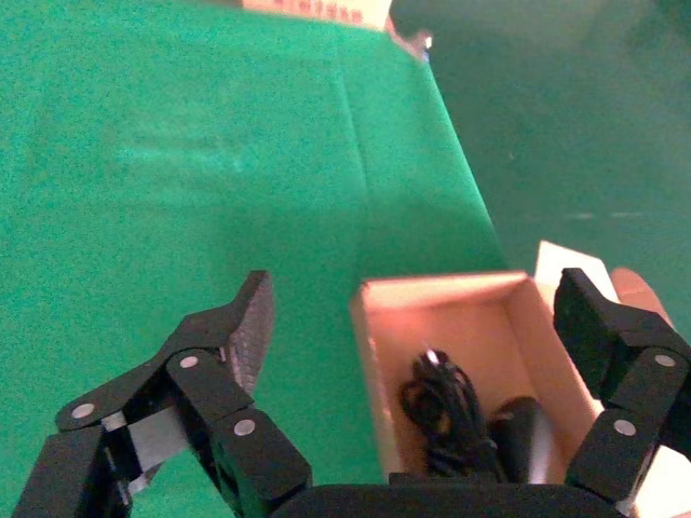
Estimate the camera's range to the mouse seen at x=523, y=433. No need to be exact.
14 in

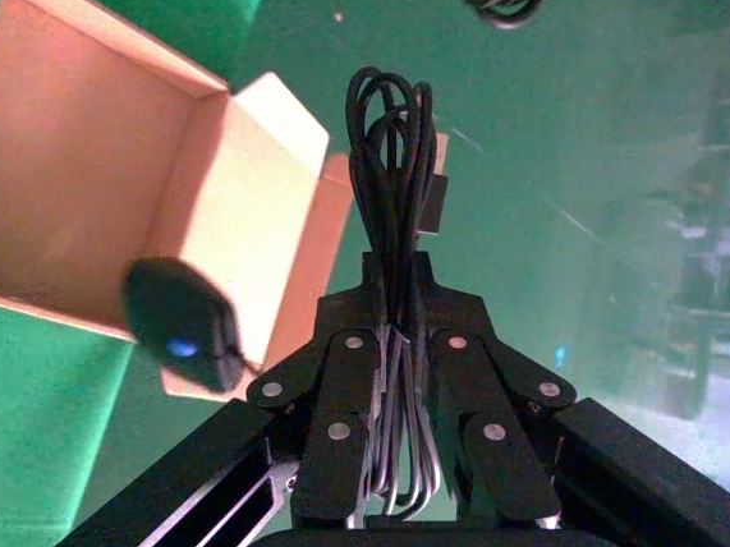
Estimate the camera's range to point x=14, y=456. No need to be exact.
16 in

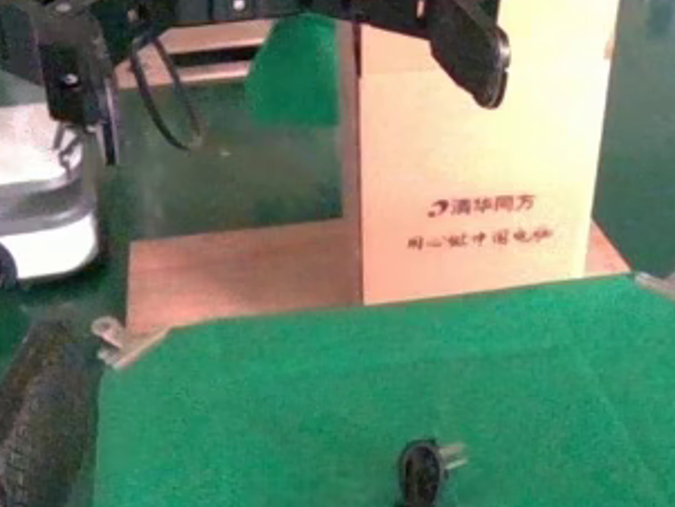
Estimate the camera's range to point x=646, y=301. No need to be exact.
37 in

